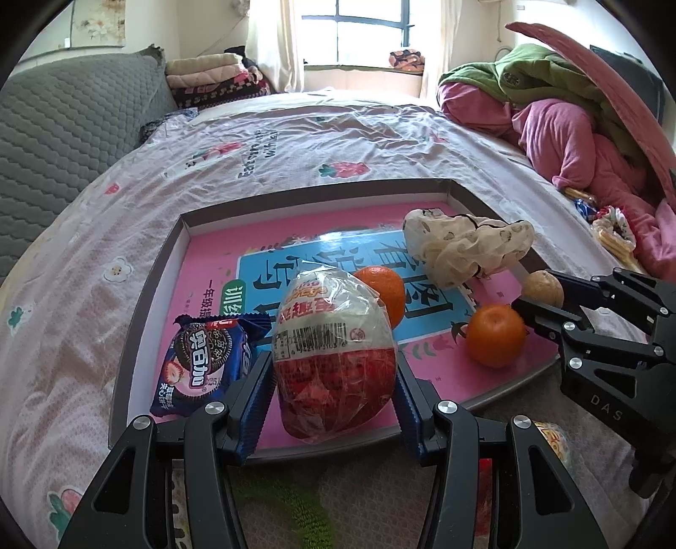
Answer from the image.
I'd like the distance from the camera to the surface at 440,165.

366mm

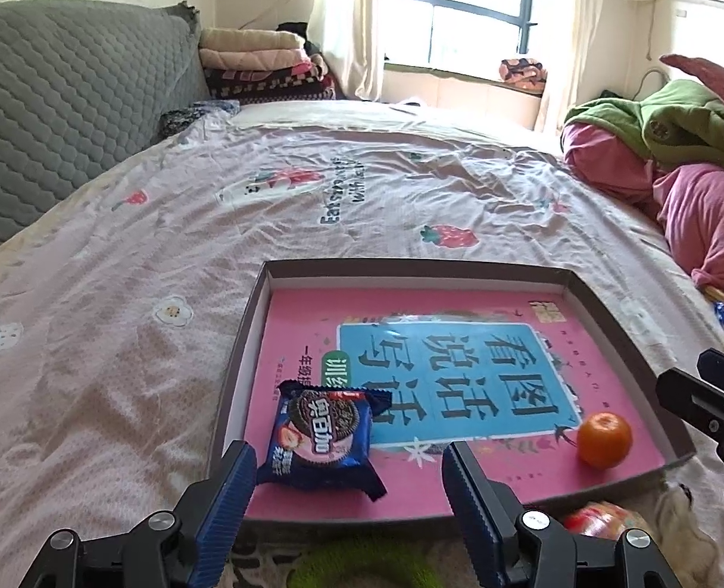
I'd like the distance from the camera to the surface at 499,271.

334mm

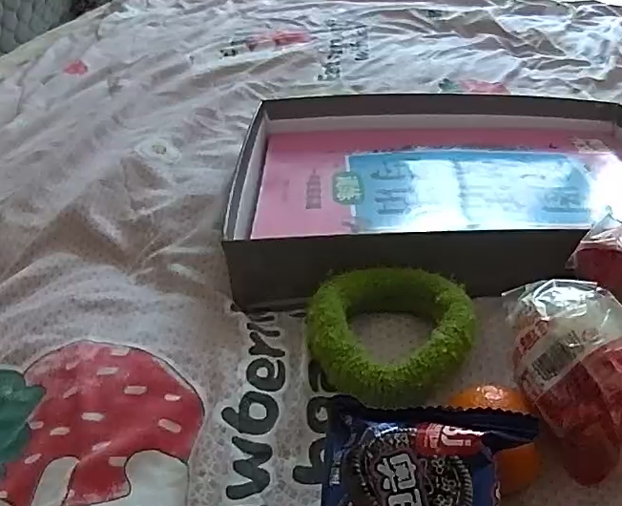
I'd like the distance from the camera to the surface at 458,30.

757mm

